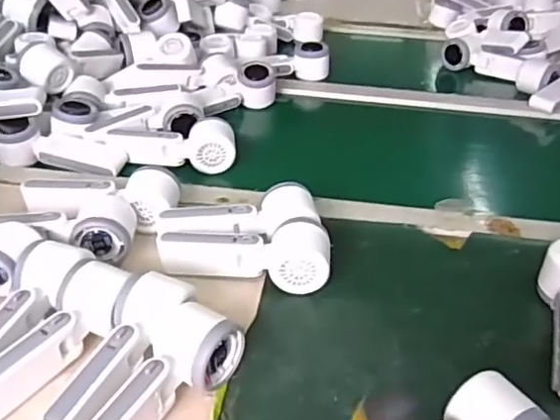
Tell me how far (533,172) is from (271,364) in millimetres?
810

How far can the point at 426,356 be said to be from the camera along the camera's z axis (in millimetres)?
538

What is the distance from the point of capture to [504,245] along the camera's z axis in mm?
675

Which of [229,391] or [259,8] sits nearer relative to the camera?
[229,391]

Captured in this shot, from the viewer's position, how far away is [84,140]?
0.795 metres

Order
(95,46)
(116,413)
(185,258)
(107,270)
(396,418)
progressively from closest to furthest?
(116,413)
(396,418)
(107,270)
(185,258)
(95,46)

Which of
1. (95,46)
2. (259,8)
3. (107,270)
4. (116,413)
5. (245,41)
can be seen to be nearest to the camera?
(116,413)

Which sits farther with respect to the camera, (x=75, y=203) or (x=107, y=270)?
(x=75, y=203)

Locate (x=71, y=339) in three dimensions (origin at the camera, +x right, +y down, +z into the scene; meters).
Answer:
(-0.172, 0.107, 0.519)

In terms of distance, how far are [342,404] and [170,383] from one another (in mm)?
138

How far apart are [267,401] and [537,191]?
858 millimetres

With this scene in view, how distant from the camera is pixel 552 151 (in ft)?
3.676

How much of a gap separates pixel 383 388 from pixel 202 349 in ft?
0.497

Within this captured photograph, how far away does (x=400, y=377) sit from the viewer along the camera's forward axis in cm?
51.6

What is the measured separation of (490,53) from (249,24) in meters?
0.439

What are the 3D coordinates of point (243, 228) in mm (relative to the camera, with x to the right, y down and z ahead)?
(-38, 19, 643)

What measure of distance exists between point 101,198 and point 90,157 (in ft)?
0.504

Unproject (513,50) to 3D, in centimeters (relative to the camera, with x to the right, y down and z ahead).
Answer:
(41.1, -28.1, 105.9)

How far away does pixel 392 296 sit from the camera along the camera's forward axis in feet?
2.006

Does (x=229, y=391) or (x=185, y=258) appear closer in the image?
(x=229, y=391)

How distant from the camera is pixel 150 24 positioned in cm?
100.4

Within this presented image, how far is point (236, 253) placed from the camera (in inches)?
23.79

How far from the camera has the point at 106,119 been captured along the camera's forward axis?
840 millimetres
